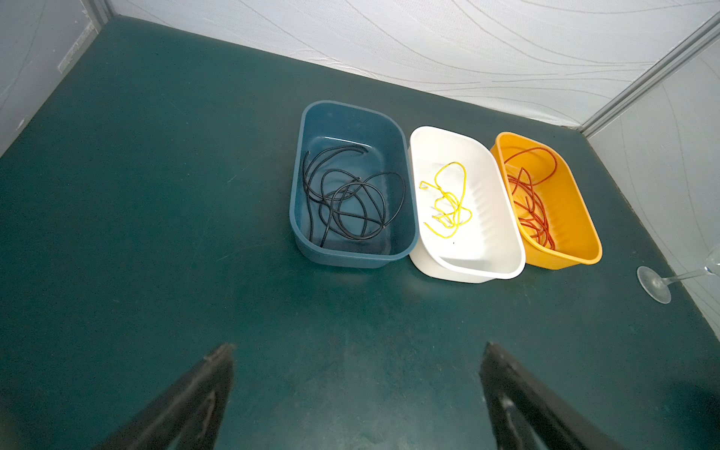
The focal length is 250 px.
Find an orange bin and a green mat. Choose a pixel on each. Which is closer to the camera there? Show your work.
Orange bin: at (564, 261), depth ~ 38.3 cm
Green mat: at (156, 195), depth ~ 32.3 cm
Depths: 32.3 < 38.3
Closer: green mat
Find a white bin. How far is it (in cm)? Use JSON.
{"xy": [467, 273], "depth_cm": 31.3}
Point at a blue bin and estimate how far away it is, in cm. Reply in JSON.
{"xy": [351, 259], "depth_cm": 29.0}
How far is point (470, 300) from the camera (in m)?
0.369
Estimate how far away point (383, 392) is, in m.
0.286
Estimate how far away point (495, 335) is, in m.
0.355
